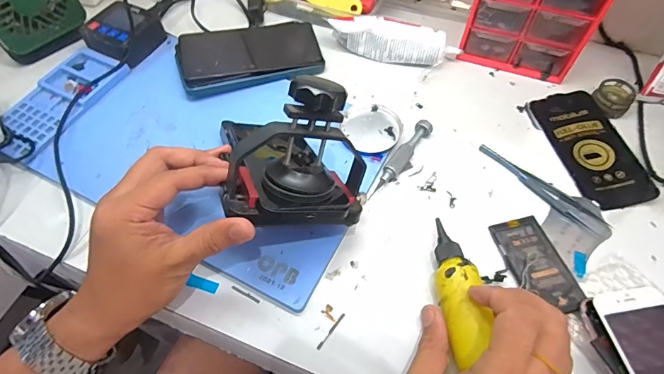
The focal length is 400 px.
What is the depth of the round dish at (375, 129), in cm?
41.7
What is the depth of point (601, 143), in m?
0.411
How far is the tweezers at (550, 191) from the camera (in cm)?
38.5
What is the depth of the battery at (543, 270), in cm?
34.0
